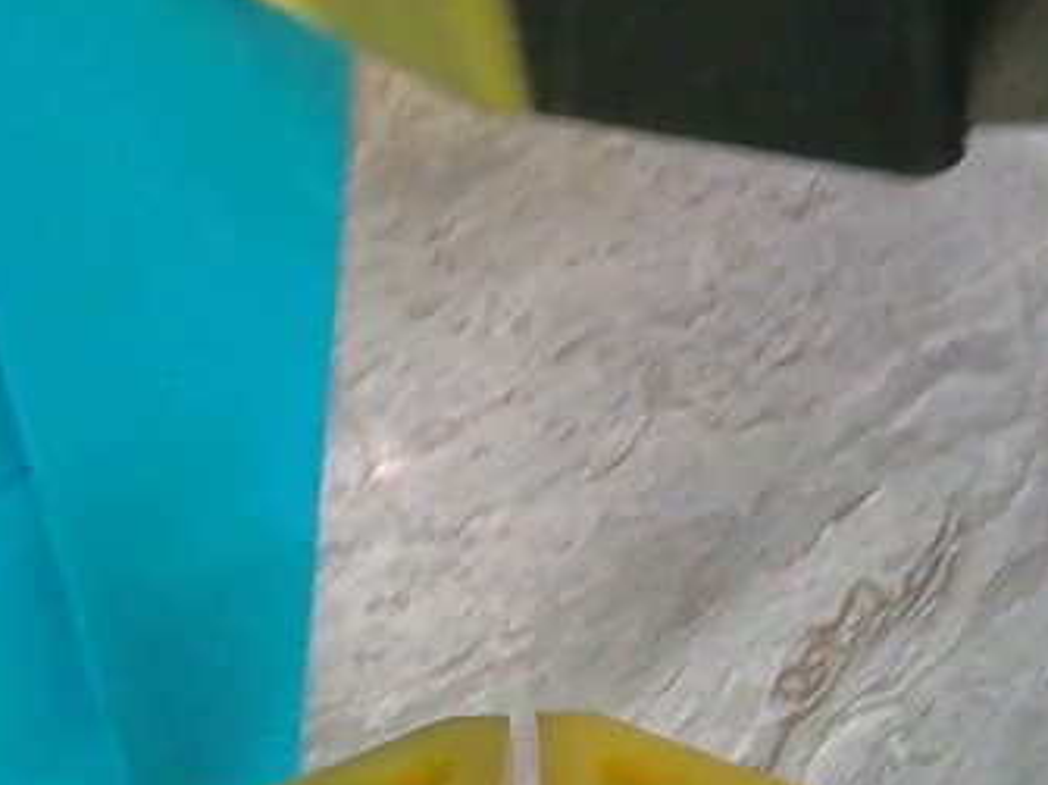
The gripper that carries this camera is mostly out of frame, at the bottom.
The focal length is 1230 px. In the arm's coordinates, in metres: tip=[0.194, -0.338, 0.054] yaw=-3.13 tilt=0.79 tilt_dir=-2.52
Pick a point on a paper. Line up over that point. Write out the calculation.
Paper: at (79, 348)
Where the gripper would land: (262, 653)
Offset right in the picture ~ -0.019 m
Offset up in the picture ~ 0.032 m
Picture right, in the arm's axes = (cos(yaw), sin(yaw)) = (cos(-3.13), sin(-3.13)) = (-1.000, -0.012)
Picture up, in the arm's axes = (-sin(yaw), cos(yaw)) = (0.012, -1.000)
Move = offset right * picture right + offset up * picture up = -0.019 * (-1.000, -0.012) + 0.032 * (0.012, -1.000) = (0.019, -0.032) m
Target = tip + move = (0.194, -0.338) + (0.019, -0.032) = (0.213, -0.370) m
Distance to move = sqrt(0.019**2 + (-0.032)**2) = 0.037 m
Lined up already (within 0.02 m)? 0.037 >= 0.02, so no
